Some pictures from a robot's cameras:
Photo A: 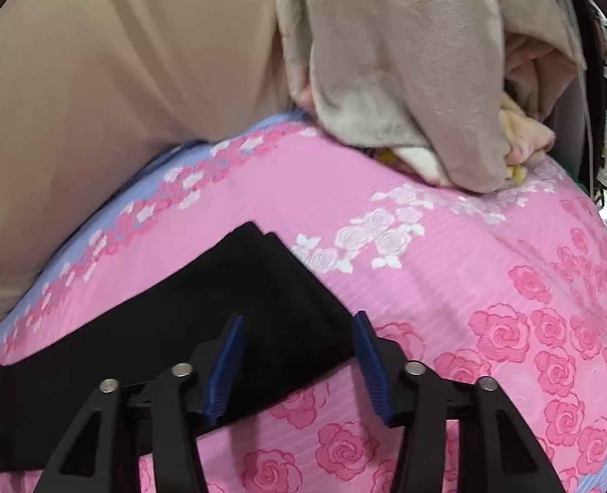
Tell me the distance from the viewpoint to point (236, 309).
17 centimeters.
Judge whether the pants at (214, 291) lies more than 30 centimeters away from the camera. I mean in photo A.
No.
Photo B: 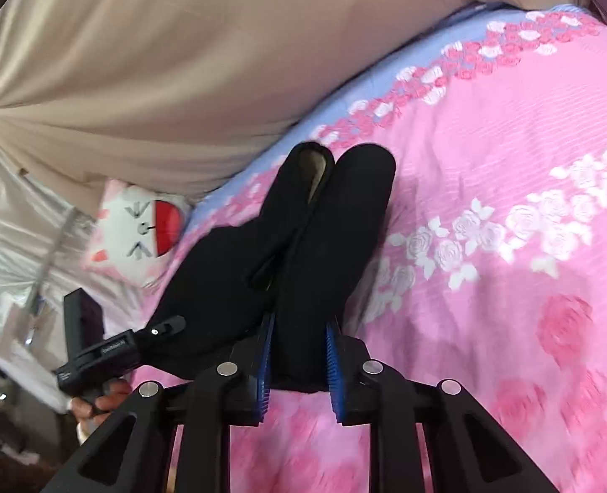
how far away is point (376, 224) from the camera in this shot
16 centimeters.
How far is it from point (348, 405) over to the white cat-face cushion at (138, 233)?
84 centimeters.
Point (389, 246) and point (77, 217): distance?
107 centimeters.
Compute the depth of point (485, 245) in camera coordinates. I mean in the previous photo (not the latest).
16 centimeters.
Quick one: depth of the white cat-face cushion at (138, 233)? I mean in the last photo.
71 centimeters.
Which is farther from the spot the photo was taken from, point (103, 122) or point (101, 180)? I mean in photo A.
Point (101, 180).
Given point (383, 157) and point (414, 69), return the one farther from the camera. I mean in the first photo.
Point (383, 157).
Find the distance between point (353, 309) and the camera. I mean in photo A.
16 centimeters.
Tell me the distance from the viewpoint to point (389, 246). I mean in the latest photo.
19 centimeters.
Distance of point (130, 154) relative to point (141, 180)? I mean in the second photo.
16 centimeters.
